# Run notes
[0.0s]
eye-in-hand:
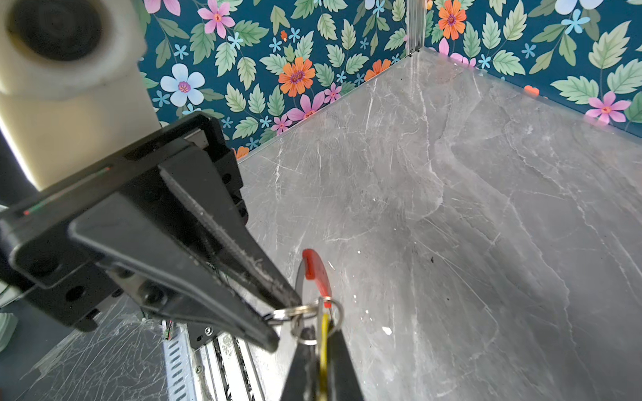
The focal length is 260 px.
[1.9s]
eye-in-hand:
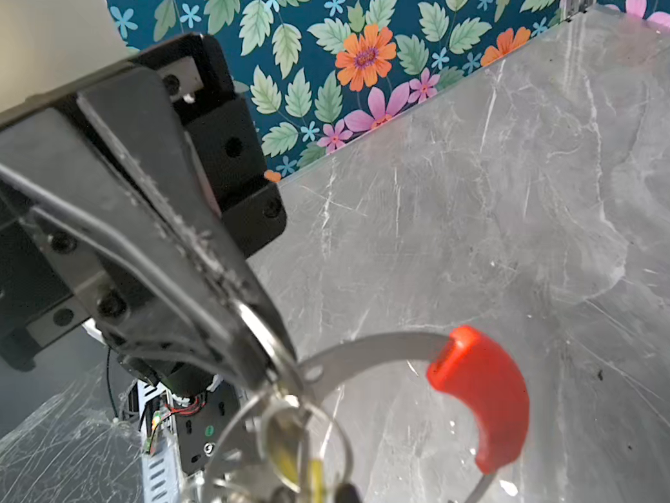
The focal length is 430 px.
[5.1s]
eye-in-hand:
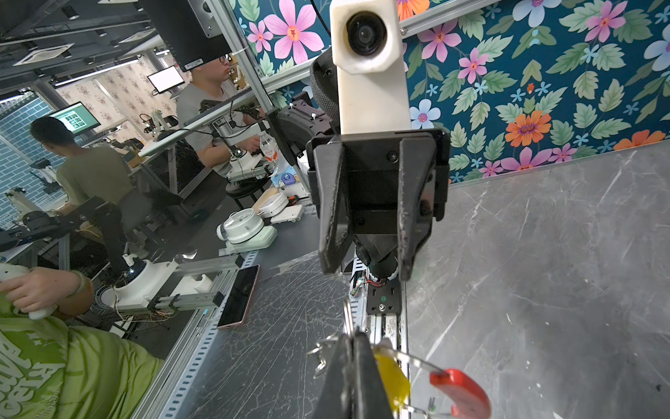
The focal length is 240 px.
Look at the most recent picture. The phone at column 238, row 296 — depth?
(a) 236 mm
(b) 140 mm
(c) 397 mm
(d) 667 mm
(d)
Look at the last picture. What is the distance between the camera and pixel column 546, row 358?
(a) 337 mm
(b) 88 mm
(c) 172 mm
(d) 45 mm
(a)
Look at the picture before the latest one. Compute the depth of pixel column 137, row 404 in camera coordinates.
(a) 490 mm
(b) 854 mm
(a)
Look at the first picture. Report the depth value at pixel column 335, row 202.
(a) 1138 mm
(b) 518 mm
(b)
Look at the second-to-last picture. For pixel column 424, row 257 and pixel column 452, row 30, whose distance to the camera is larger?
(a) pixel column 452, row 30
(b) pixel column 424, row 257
(a)
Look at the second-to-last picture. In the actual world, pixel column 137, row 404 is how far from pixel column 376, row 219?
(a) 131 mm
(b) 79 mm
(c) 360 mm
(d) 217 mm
(c)
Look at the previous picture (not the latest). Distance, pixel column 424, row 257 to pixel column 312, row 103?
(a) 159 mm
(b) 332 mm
(b)
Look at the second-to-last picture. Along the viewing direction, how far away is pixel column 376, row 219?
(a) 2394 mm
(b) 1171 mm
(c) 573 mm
(c)
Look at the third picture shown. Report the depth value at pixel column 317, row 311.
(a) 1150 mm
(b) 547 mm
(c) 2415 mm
(b)
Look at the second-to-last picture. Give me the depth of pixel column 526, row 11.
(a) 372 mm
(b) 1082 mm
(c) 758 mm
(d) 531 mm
(c)
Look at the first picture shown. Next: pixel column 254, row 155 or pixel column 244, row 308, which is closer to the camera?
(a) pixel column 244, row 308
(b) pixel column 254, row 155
(a)
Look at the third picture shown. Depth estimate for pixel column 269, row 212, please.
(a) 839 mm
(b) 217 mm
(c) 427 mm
(a)
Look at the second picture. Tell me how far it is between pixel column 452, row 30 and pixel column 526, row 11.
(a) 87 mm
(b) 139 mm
(b)
